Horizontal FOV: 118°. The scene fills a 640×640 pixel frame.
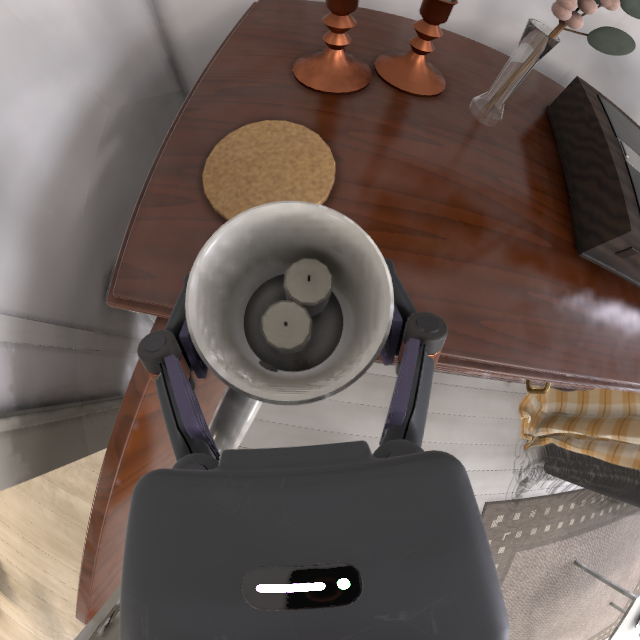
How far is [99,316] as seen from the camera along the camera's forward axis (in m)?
0.475

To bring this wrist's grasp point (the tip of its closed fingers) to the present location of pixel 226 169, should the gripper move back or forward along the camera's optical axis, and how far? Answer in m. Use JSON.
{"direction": "forward", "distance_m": 0.090}

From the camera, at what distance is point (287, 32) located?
266 millimetres

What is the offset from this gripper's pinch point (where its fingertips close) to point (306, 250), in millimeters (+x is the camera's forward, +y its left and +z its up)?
(4, -7, 21)

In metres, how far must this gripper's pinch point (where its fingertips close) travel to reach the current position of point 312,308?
0.012

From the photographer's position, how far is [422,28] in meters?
0.192

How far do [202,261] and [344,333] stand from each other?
0.081 metres

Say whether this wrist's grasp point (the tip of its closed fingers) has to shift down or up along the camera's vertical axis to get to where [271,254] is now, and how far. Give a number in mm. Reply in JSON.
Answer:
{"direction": "up", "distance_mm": 20}

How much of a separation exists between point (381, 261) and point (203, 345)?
67 mm

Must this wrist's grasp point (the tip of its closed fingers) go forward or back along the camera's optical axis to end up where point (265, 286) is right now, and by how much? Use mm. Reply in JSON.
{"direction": "forward", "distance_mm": 29}

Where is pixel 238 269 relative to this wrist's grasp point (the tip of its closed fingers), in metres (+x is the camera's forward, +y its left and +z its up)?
(-0.003, 0.023, 0.012)

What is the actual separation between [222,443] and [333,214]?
0.091m

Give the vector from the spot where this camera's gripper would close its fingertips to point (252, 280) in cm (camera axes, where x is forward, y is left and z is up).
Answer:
(1.6, 2.0, 0.9)

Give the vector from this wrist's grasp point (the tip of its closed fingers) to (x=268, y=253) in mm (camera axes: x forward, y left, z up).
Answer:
(3, 10, 20)

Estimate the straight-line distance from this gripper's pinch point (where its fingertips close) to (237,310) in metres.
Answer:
0.032

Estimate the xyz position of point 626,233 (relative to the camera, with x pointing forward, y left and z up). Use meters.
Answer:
(0.179, -0.282, 0.080)

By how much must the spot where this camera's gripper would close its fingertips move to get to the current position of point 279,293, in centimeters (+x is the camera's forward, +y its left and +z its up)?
(2.8, 0.8, 0.4)

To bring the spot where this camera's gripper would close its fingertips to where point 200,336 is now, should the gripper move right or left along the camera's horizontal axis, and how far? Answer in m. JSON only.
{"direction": "left", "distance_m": 0.027}

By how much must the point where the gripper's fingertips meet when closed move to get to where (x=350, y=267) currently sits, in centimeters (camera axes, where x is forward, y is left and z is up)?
(-0.6, -2.6, 1.2)

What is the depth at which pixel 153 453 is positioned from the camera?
293 mm
